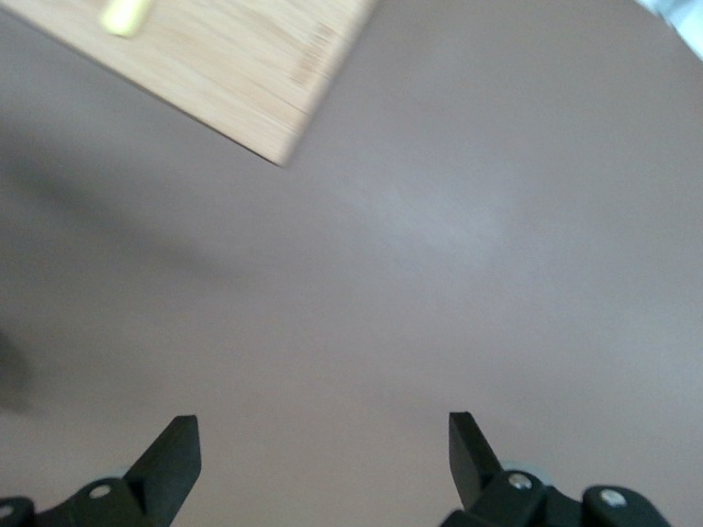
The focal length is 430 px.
Question: Estimate depth: the point at x=497, y=44. Measure in centimeters. No need to be exact.
Answer: 50cm.

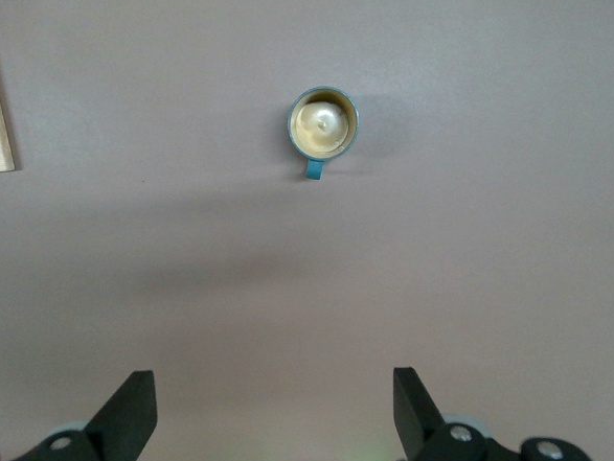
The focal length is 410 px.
Question: Estimate depth: the point at x=327, y=165. Measure in centimeters. No need to be exact.
Answer: 57cm.

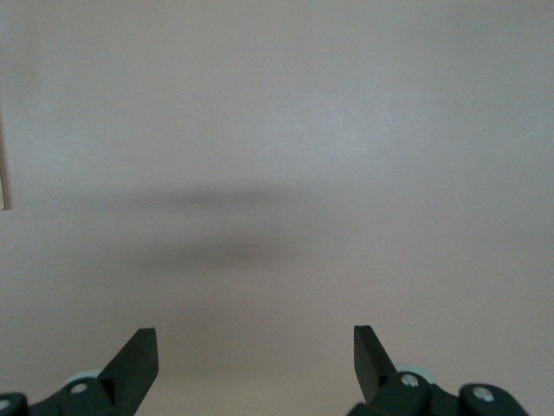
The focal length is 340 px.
Question: Estimate depth: the point at x=114, y=69. Measure in centimeters. No need to be exact.
Answer: 52cm.

